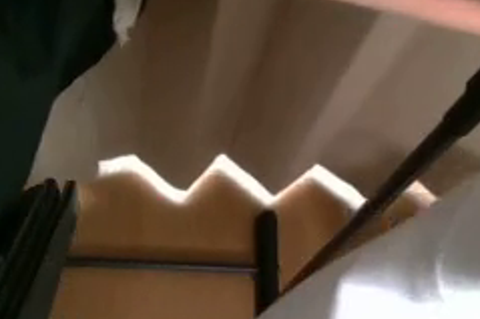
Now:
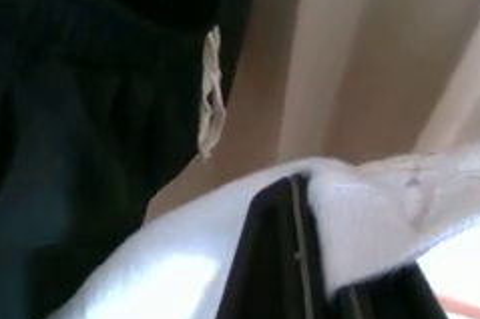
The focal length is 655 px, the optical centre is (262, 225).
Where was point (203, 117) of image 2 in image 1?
out of view
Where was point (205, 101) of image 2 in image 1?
out of view
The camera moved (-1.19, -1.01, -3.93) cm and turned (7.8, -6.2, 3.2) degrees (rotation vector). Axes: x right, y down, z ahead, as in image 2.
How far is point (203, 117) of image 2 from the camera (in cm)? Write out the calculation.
Match in image 1: out of view, so can't triangulate
Estimated depth ≈ 45.4 cm
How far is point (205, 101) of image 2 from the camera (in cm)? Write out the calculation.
Match in image 1: out of view, so can't triangulate
Estimated depth ≈ 44.3 cm
